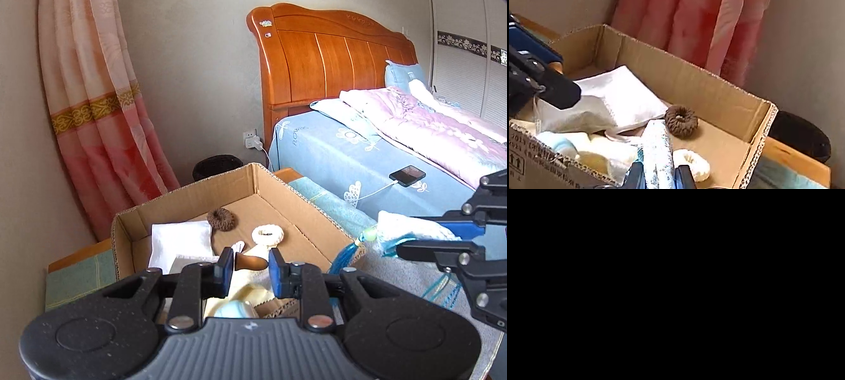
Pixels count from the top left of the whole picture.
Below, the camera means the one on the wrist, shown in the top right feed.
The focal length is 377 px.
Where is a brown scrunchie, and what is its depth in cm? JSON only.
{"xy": [681, 121], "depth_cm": 43.1}
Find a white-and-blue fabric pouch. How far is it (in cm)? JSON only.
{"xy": [661, 168], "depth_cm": 13.3}
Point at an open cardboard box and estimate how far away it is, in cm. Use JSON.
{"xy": [623, 43], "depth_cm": 48.2}
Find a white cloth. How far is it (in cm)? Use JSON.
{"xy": [618, 98], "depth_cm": 42.6}
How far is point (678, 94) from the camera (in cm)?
47.5
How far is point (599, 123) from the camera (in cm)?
36.2
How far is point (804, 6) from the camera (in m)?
1.131
